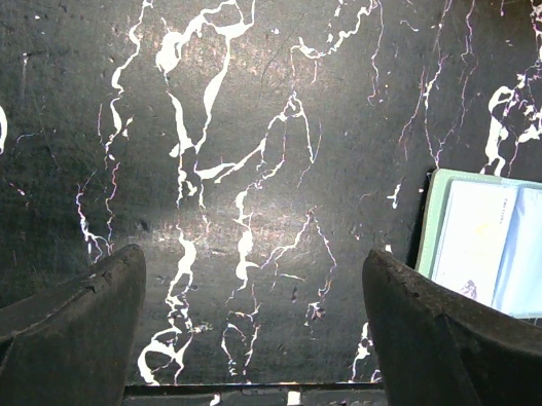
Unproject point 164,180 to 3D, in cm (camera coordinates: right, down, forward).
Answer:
(-5.6, -1.2, 23.3)

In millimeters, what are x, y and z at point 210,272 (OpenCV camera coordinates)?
(-35, 40, 253)

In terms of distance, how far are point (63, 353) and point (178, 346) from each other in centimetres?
17.7

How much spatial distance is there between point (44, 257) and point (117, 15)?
124 millimetres

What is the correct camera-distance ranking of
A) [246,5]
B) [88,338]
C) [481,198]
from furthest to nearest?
[481,198]
[246,5]
[88,338]

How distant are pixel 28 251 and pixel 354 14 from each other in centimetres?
21.5

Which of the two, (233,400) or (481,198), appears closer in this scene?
(233,400)

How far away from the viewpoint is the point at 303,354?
0.939 ft

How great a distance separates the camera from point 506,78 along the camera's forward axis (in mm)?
296

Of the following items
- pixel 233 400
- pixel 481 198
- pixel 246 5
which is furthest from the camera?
pixel 481 198

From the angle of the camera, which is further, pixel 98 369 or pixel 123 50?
pixel 123 50

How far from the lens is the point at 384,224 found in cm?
28.6

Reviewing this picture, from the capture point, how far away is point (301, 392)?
294 mm

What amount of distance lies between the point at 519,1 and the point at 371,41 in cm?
11.2

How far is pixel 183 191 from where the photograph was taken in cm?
23.8

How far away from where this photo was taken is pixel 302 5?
239mm

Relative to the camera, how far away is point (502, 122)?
0.992 feet

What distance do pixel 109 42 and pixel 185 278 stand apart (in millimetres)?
128

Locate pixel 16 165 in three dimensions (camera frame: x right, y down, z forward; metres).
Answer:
(-0.121, -0.018, 0.208)

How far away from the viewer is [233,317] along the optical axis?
0.865 ft

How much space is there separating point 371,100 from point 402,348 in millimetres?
184

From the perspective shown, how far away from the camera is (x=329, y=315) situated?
0.29m
